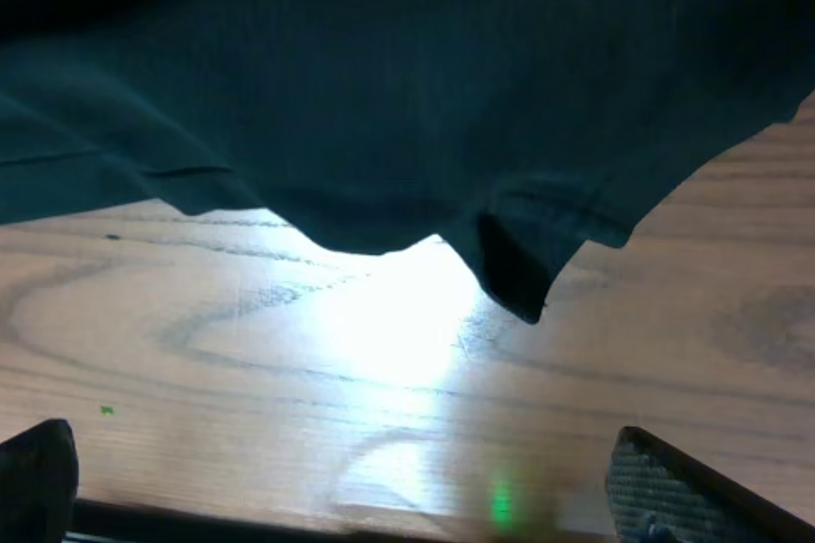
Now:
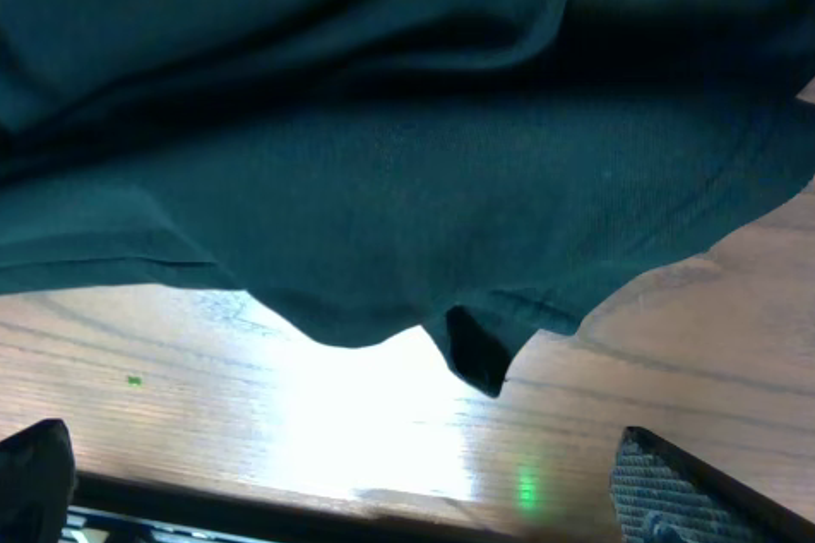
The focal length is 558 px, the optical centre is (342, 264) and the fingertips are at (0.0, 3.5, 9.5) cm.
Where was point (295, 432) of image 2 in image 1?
[259, 453]
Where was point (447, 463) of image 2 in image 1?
[414, 476]
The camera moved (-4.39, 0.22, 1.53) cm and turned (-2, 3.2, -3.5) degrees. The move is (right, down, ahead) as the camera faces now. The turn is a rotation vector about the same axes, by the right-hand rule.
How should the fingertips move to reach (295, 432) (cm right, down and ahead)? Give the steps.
Match in image 1: (259, 453)
Lens distortion: small
Without the rotation = (259, 453) rotated by (2, -3.2, 3.5) degrees = (217, 427)
Shift in x = 217 - 295 = -78 px
Pixels from centre = 217 - 342 = -125 px
Depth = (focal length * move right - pixels from centre * move ahead) / shift = (558 * (-4.39) - (-125) * 1.53) / (-78) = (-2449.62 - (-191.25)) / (-78) = -2258.37 / (-78) = 29.0 cm
Right of the camera = (x - centre x) * depth / focal length = (295 - 342) * 29.0 / 558 = -2.4 cm
Down from the camera = (y - centre y) * depth / focal length = (432 - 264) * 29.0 / 558 = 8.7 cm
From the fingertips = (right, down, depth) - fingertips = (-2.4, 8.7, 29.0) - (0.0, 3.5, 9.5) = (-2.4, 5.2, 19.5) cm
Between the fingers? no
